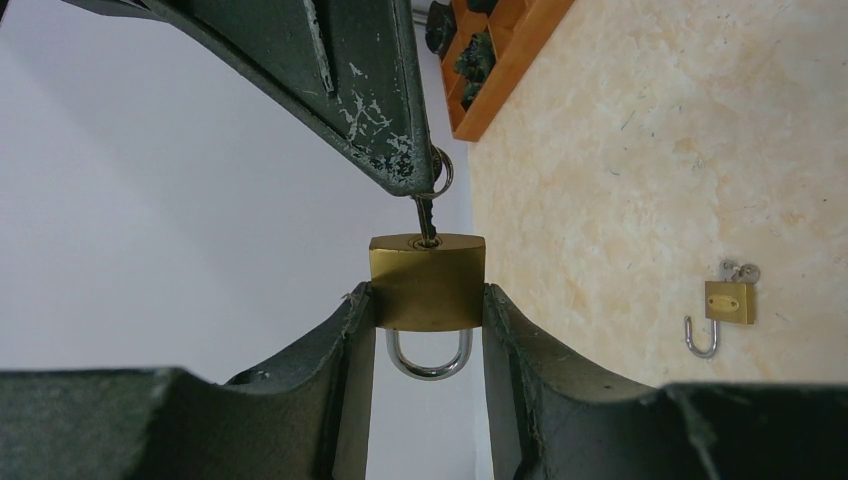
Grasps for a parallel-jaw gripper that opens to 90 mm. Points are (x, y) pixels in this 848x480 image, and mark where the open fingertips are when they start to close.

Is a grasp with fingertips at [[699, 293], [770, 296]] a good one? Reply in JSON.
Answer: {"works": true}

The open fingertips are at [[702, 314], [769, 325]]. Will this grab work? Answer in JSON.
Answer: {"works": true}

